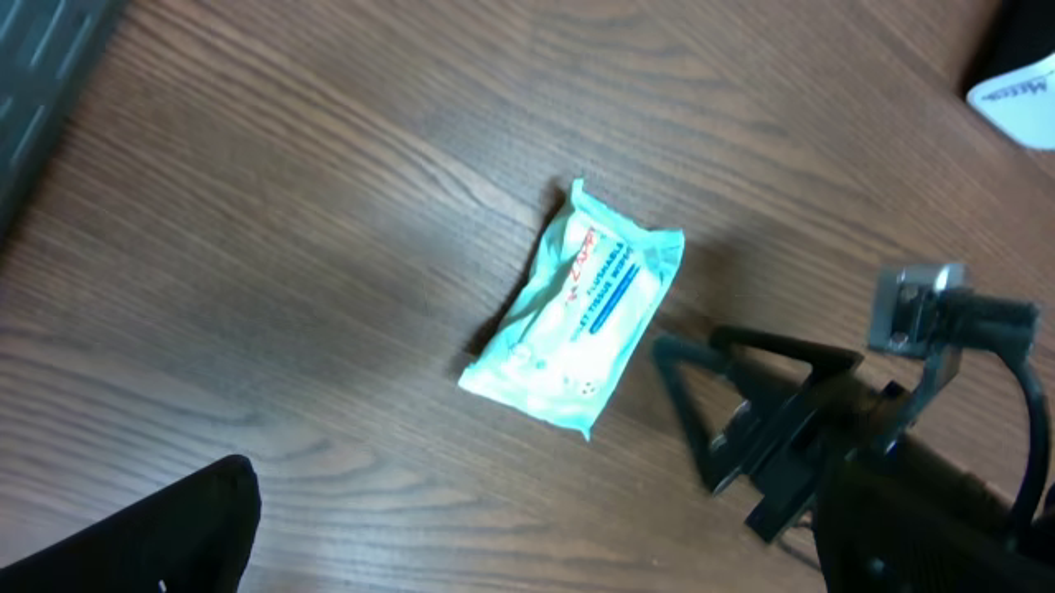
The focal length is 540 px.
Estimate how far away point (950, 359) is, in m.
0.21
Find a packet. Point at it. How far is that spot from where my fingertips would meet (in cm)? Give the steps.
Where the fingertips would meet: at (524, 487), depth ≈ 9.5 cm
Packet: at (548, 369), depth ≈ 27.5 cm
Forward = object depth - fingertip depth = 27.5 - 9.5 = 18.0 cm
Right of the fingertips ≈ 1.0 cm
Down from the fingertips ≈ 0.3 cm
Total distance = sqrt(forward^2 + right^2 + down^2) = sqrt(18.0^2 + 1.0^2 + 0.3^2) = 18.0 cm
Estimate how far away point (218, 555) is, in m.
0.09
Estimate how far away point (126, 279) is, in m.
0.25
